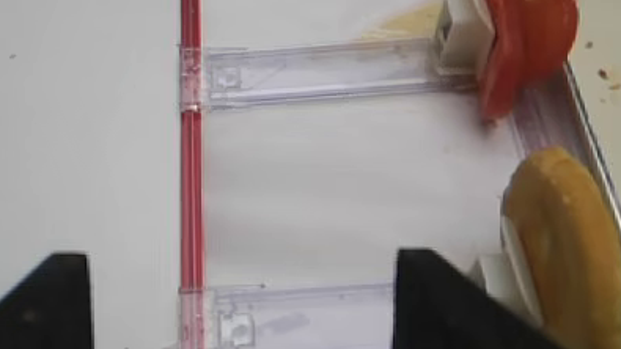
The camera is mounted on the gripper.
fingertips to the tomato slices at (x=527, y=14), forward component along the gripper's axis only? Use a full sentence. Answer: Ignoring sideways offset, the tomato slices at (x=527, y=14) are ahead of the fingertips along the approach axis by 247 mm.
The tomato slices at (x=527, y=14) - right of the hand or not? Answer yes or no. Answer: Yes.
